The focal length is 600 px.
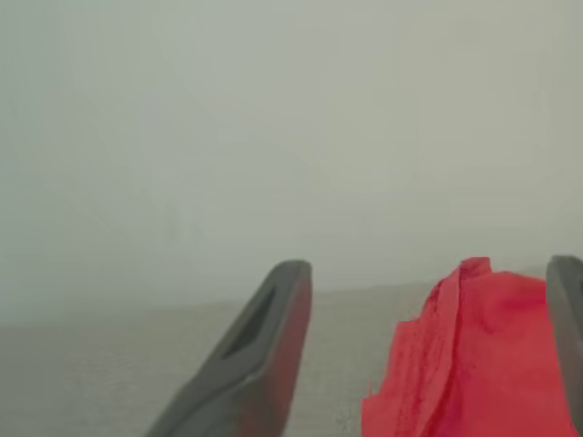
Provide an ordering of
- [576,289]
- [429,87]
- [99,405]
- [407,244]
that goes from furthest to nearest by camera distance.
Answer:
1. [407,244]
2. [429,87]
3. [99,405]
4. [576,289]

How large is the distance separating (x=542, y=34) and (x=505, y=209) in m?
0.15

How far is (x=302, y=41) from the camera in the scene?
49.3cm

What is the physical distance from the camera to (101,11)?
1.677 ft

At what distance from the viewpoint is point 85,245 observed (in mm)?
592

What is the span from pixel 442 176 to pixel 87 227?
0.32 meters

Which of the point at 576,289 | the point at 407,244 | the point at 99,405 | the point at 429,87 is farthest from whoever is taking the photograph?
the point at 407,244

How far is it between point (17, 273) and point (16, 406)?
11.18 inches

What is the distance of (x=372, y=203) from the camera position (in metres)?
0.53

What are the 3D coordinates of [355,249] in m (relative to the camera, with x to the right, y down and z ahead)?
(0.059, 0.028, 0.553)

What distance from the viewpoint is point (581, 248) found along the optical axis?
0.52 metres

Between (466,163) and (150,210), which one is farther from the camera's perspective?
(150,210)

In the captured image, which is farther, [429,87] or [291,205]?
[291,205]

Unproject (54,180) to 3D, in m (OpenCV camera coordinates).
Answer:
(-0.194, -0.031, 0.572)

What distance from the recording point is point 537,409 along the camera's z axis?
0.706 ft

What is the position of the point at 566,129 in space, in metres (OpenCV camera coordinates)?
(0.236, -0.080, 0.479)

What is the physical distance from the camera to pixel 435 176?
515mm

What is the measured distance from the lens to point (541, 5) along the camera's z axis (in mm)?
450

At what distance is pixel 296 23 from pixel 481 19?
0.15 metres

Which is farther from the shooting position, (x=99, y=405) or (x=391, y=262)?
(x=391, y=262)

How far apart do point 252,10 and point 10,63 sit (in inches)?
7.74

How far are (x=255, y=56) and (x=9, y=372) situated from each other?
11.13 inches

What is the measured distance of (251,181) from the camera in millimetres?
545
